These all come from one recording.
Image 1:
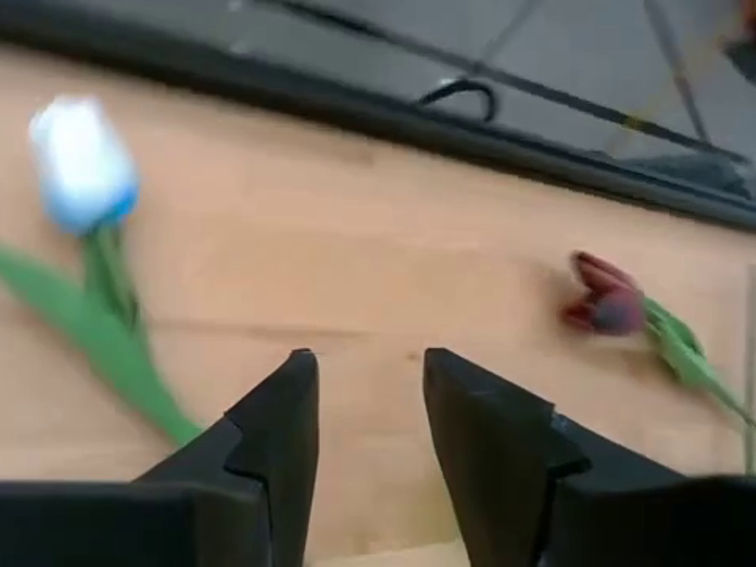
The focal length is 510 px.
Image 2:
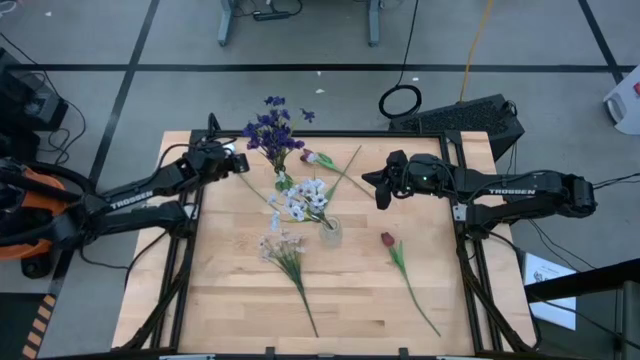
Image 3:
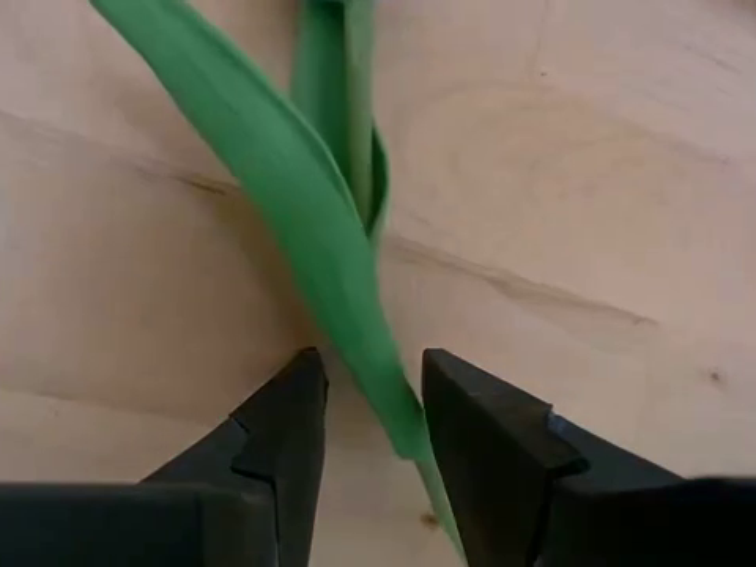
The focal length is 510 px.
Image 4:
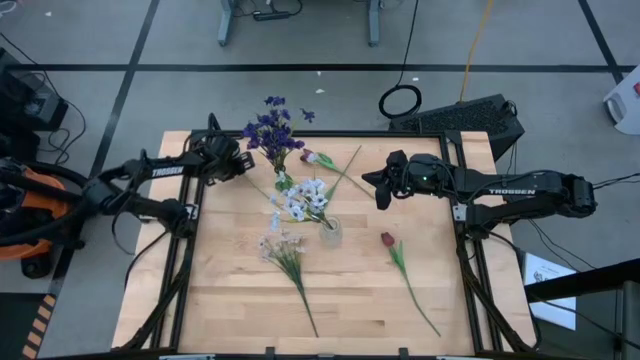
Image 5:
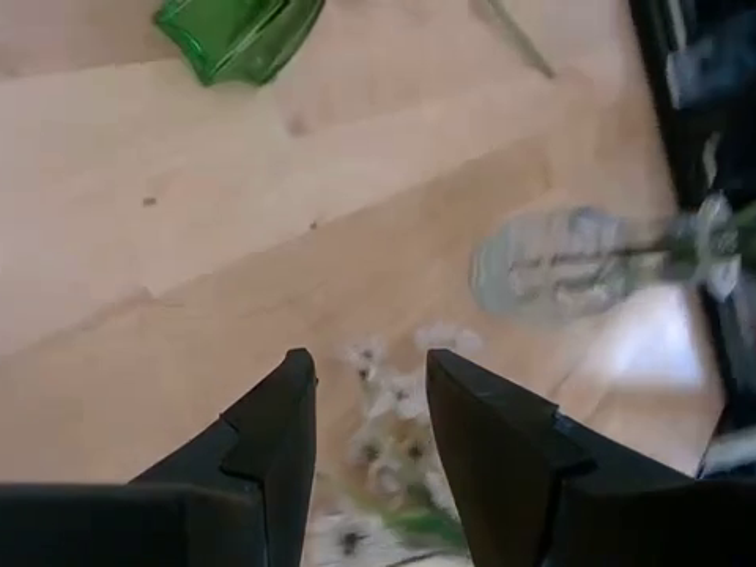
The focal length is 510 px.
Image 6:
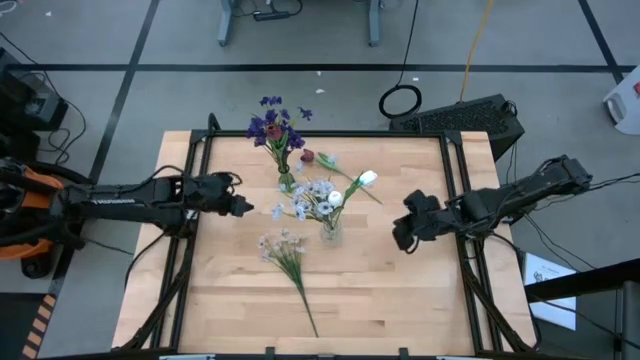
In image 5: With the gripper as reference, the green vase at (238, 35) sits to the left.
